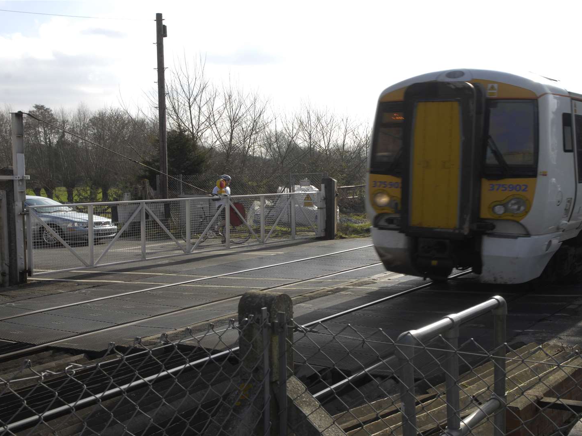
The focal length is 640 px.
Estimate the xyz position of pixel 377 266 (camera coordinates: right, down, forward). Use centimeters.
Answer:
(176, 98, 1303)

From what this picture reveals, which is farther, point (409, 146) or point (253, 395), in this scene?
point (409, 146)

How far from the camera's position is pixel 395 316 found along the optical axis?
8275mm

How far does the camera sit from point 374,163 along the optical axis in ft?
30.3

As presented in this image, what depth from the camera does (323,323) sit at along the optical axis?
7.91 m

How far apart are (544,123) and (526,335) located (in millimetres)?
2855

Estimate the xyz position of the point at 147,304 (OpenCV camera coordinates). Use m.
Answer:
(-2.11, 1.27, 9.59)

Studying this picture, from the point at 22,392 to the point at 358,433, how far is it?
3.25m

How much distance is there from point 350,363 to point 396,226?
3125 mm

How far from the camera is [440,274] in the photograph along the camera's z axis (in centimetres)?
898

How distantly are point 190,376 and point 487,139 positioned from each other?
16.3 ft

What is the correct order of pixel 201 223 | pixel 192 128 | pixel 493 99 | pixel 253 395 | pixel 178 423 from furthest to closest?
pixel 192 128 → pixel 201 223 → pixel 493 99 → pixel 178 423 → pixel 253 395

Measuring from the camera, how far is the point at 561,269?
966cm

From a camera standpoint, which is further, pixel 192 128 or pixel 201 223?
pixel 192 128

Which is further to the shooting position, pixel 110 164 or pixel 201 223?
pixel 110 164

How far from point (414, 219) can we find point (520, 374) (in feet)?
13.6

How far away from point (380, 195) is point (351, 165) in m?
24.8

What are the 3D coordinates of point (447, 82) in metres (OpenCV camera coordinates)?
(2.04, -1.76, 8.32)

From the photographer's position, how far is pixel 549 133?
8.19 meters

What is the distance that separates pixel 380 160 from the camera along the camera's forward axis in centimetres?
917

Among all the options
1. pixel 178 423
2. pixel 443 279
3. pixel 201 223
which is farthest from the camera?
pixel 201 223

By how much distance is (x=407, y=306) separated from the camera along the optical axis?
892 cm

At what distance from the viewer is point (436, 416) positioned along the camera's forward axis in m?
4.14
